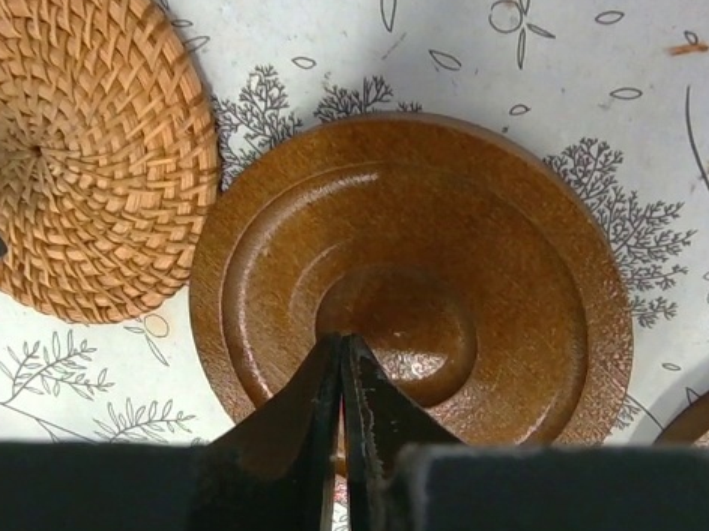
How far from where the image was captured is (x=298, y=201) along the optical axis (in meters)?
0.14

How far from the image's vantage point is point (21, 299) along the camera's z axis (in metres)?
0.18

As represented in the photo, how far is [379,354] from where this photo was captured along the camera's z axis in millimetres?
152

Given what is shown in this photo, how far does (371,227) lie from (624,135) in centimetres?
5.7

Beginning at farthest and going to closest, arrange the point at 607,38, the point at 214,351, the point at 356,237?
the point at 214,351
the point at 356,237
the point at 607,38

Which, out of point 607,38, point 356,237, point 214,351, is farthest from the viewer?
point 214,351

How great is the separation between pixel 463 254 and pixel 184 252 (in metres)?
0.08

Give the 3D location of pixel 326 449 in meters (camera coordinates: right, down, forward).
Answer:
(-0.004, 0.024, 0.075)

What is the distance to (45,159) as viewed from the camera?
0.16 metres

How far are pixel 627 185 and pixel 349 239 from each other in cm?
6.2

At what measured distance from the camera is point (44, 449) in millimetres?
34

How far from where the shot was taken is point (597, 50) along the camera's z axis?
0.12 meters

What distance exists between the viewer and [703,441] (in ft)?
0.43

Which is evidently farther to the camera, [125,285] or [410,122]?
[125,285]

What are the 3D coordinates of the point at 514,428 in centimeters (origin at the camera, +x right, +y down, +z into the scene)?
(4.0, 4.0, 14.6)

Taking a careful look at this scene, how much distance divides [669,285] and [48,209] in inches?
6.47

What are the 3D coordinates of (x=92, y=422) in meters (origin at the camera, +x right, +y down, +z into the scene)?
(-0.091, 0.055, 0.201)

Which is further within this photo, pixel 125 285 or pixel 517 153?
pixel 125 285

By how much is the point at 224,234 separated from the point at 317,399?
0.06m

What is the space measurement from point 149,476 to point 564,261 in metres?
0.11

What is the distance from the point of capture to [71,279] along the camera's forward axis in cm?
17.6

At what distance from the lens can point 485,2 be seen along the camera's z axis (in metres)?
0.12
